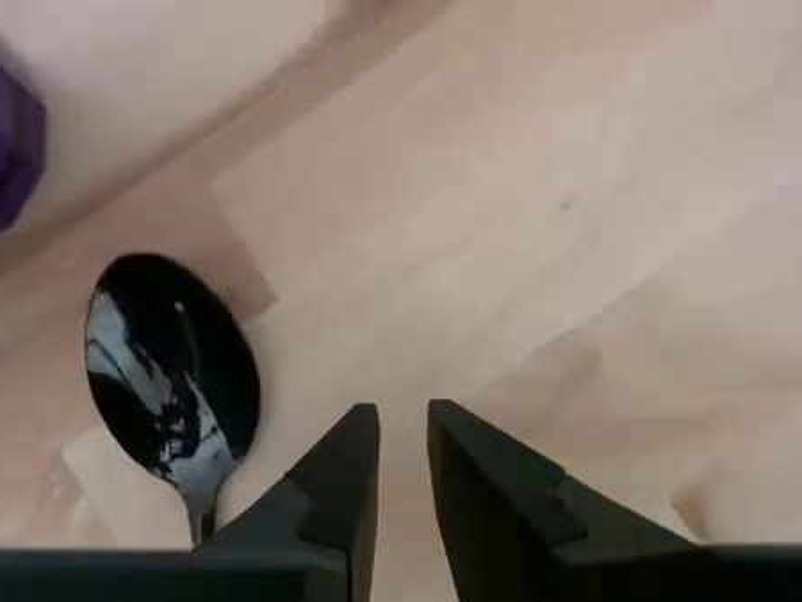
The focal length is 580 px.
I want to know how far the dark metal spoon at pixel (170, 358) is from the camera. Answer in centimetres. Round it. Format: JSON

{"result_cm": 13}

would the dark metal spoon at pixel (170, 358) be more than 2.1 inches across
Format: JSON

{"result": false}

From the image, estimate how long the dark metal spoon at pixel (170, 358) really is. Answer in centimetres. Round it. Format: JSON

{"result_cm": 5}

